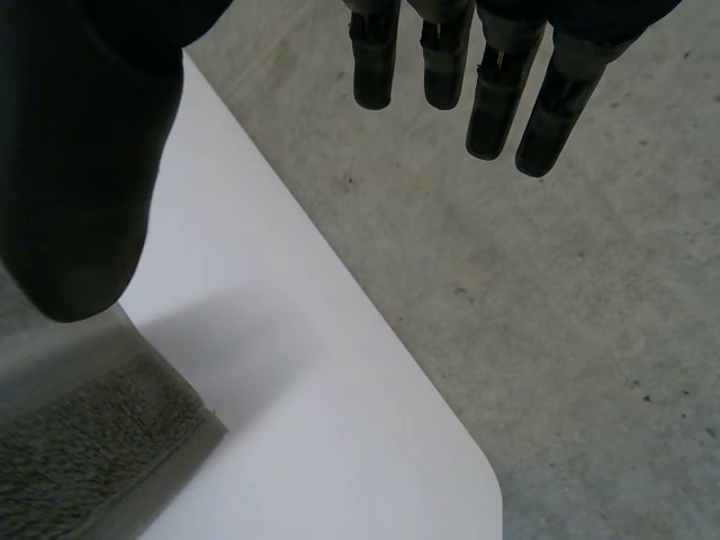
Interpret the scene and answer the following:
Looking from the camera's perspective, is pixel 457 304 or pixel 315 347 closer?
pixel 315 347

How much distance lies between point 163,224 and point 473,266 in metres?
0.365

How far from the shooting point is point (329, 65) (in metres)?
0.569

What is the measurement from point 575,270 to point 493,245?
0.099m

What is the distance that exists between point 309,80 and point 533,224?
0.339 metres

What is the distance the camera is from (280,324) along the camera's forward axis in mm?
404

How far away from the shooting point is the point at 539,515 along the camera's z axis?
1.943 feet

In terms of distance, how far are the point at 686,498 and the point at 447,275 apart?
0.394 meters

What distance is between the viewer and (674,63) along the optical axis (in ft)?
1.501

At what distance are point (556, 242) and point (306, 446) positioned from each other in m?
0.375

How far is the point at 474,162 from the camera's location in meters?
0.537

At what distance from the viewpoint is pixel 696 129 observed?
18.19 inches

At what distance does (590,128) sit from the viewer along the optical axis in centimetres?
49.2

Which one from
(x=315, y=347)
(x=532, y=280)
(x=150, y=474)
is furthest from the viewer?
(x=532, y=280)

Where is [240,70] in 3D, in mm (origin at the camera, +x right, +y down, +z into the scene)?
(-160, -270, 608)

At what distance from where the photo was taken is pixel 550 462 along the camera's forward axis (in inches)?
22.65

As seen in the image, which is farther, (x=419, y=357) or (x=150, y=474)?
(x=419, y=357)

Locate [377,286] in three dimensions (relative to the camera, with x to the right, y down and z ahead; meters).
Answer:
(0.029, 0.027, 0.603)

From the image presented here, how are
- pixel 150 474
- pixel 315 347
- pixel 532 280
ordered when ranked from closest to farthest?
pixel 150 474, pixel 315 347, pixel 532 280

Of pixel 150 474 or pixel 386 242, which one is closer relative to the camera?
pixel 150 474

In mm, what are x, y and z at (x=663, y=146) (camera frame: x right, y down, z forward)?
(332, -129, 474)

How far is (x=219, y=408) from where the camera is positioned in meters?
0.284

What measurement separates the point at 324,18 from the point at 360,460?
0.516m
